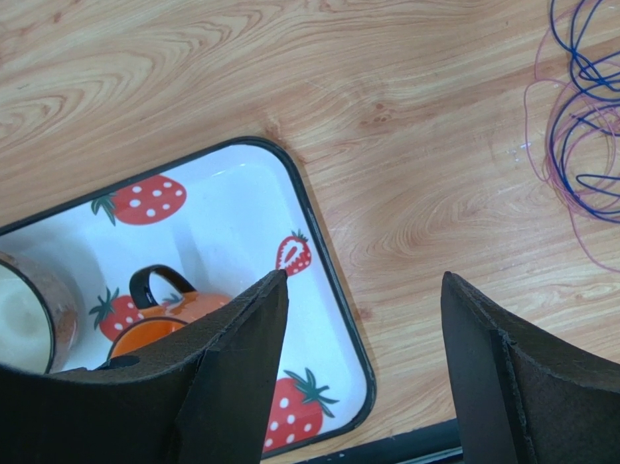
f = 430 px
Looking at this frame, should the TCP go left to align with the orange mug near (x=166, y=317)? Yes or no?

Yes.

whats the distance gripper tips -> the strawberry-print tray near (x=208, y=216)
(Unit: cm)

My estimate: 26.1 cm.

Report the distance the orange mug near (x=166, y=317) lies ahead of the fingertips along the gripper's heading. (Unit: cm)

Something like 6.0 cm.

